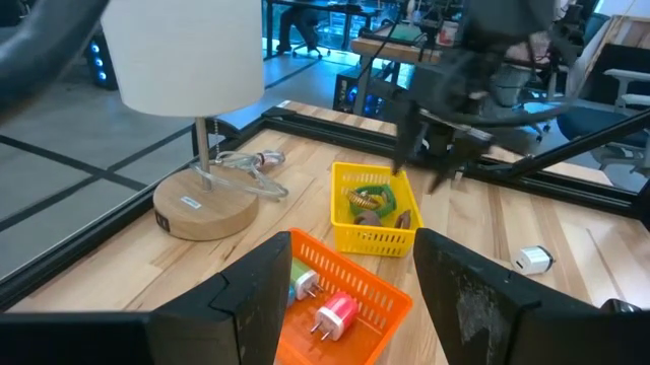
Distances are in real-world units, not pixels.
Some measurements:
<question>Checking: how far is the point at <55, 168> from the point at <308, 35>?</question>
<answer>roughly 344.8 centimeters</answer>
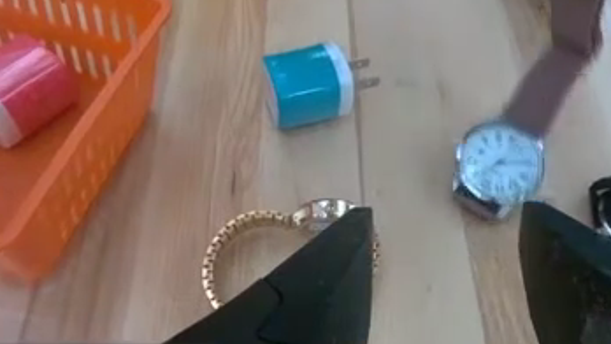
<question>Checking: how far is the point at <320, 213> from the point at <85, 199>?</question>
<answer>roughly 8.7 centimeters</answer>
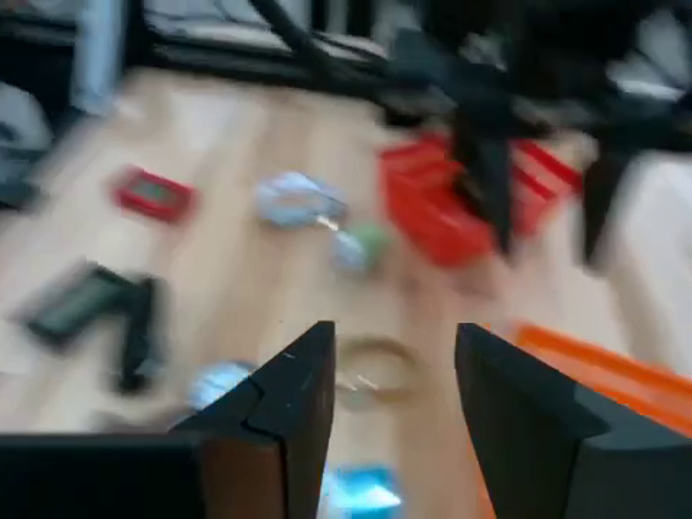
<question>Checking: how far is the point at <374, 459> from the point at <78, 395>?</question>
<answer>roughly 18.2 centimeters</answer>
